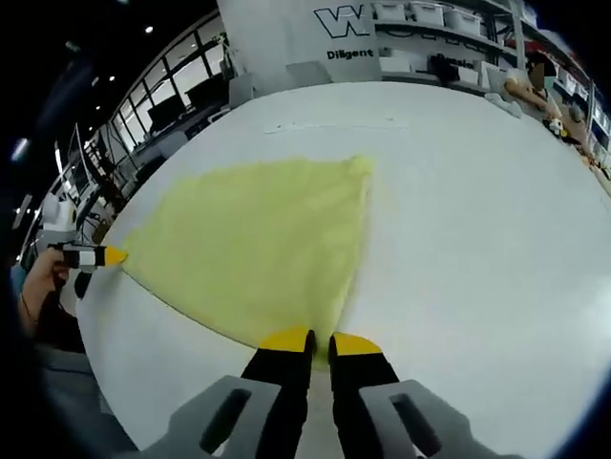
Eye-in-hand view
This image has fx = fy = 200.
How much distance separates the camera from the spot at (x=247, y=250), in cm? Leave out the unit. 16.4
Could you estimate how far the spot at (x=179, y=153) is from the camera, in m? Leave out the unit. 0.530
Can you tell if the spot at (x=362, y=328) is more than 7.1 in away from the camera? no
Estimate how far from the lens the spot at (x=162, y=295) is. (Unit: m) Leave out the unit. 0.161
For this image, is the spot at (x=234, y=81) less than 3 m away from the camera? yes
